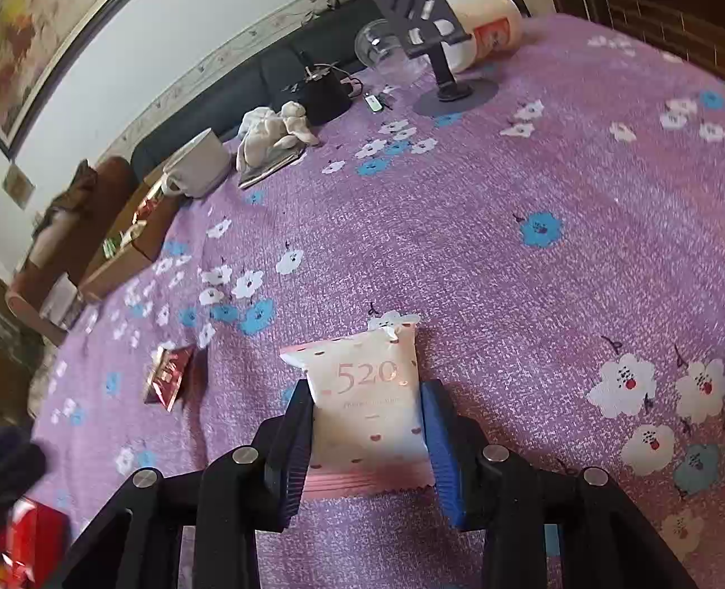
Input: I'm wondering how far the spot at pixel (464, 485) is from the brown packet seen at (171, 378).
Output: Approx. 198 millimetres
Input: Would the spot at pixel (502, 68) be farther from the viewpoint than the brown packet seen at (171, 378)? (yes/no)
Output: Yes
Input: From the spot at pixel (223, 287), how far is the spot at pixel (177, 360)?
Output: Approx. 61 millimetres
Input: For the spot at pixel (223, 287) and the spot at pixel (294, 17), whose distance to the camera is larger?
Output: The spot at pixel (294, 17)
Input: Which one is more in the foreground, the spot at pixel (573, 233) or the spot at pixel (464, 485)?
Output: The spot at pixel (464, 485)
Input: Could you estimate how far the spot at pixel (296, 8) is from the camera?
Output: Approx. 1061 millimetres
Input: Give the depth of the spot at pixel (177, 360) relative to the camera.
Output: Approx. 203 millimetres
